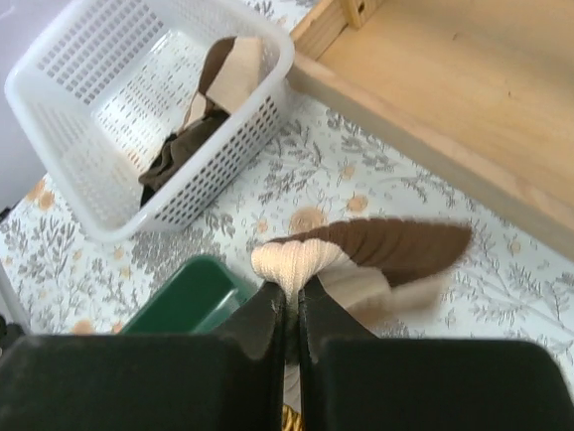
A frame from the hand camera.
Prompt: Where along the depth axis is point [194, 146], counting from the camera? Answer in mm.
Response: 405 millimetres

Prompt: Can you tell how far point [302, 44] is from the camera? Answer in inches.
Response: 17.0 inches

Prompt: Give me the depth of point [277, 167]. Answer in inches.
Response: 17.4 inches

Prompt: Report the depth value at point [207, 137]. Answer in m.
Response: 0.410 metres

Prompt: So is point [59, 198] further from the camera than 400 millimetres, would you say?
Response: yep

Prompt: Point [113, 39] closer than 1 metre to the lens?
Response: yep

